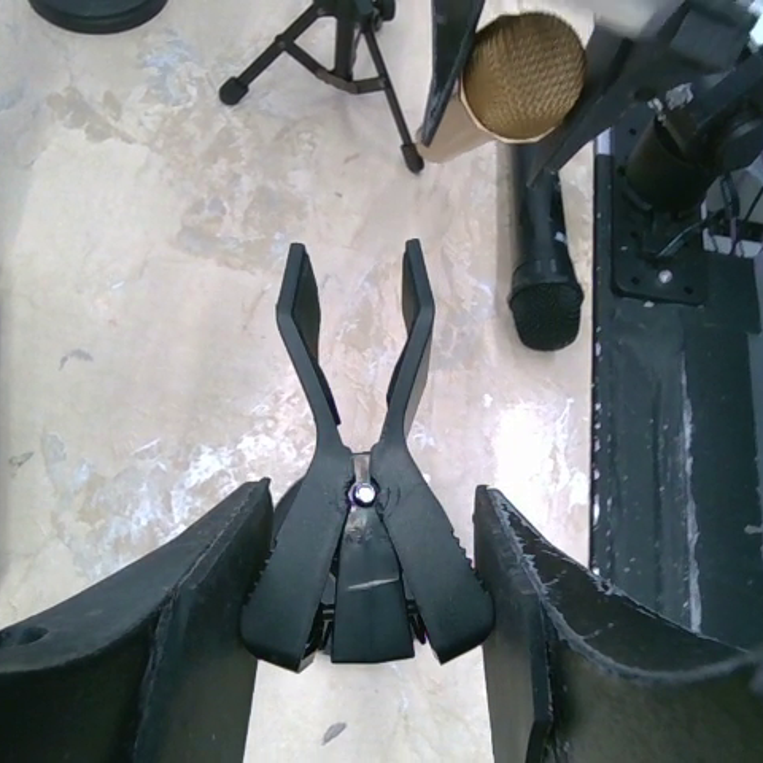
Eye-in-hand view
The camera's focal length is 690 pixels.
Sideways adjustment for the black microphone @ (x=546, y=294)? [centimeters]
right by 9.7
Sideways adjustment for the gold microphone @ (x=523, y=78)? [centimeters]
right by 5.2
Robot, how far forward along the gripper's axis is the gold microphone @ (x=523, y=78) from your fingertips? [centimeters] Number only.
18.2
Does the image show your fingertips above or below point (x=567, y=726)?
above
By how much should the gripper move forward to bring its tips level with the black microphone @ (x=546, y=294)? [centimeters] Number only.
25.7
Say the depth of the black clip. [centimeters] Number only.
11.7
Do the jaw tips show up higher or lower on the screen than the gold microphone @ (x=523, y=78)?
lower
